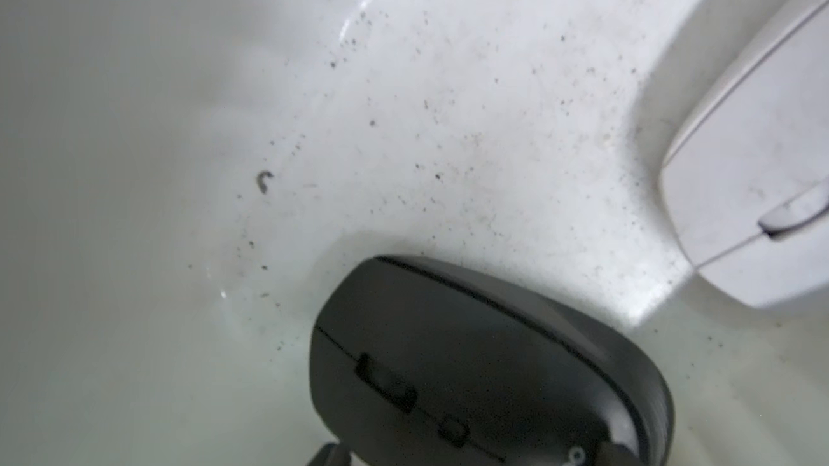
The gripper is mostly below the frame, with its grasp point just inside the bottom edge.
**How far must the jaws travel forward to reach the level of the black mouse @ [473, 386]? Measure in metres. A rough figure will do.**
0.02 metres along the approach axis.

